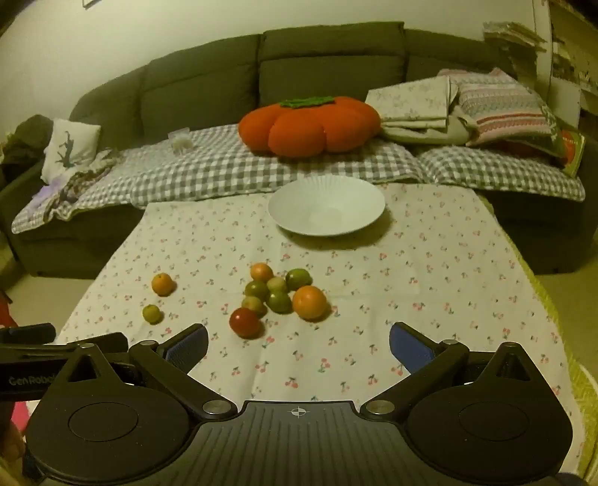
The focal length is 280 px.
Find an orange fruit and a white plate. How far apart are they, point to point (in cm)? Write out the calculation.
Orange fruit: pixel (310, 304), depth ≈ 33.2 cm
White plate: pixel (329, 205), depth ≈ 53.9 cm
Gap across the image ≈ 16.6 cm
Depth gap = 53.9 − 33.2 = 20.7 cm
Distance = √(gap across the image² + depth gap²) = √(16.6² + 20.7²) = 26.5 cm
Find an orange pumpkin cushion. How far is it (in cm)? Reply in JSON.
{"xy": [310, 127], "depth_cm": 55.6}
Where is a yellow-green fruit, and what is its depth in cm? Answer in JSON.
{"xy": [152, 314], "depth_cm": 35.2}
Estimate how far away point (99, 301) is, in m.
0.394
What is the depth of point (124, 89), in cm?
96.2
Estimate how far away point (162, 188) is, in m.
0.625
